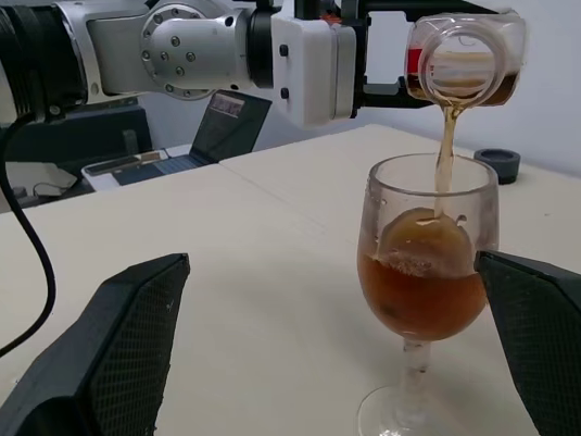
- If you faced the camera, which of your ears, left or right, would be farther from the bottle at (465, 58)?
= right
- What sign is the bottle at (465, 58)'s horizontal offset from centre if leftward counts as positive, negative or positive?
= negative
